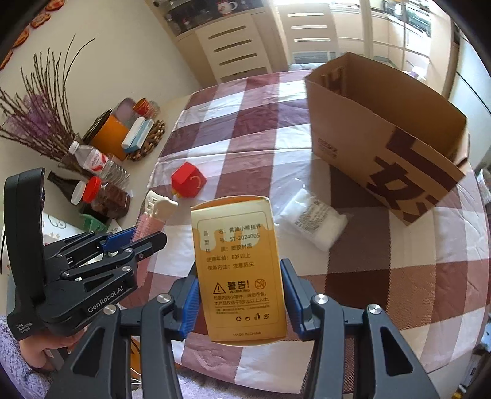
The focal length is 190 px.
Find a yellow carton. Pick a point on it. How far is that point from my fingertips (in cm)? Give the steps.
Where the fingertips would meet: pixel (243, 264), depth ≈ 12.9 cm
Yellow carton: pixel (236, 264), depth ≈ 9.5 cm
Forward = object depth − fingertip depth = 9.5 − 12.9 = -3.4 cm
Right of the fingertips ≈ -0.4 cm
Down from the fingertips ≈ -1.0 cm
Distance = √(forward² + right² + down²) = √((-3.4)² + (-0.4)² + (-1.0)²) = 3.6 cm
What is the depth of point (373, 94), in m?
0.219
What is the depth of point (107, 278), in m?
0.103
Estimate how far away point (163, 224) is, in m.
0.179
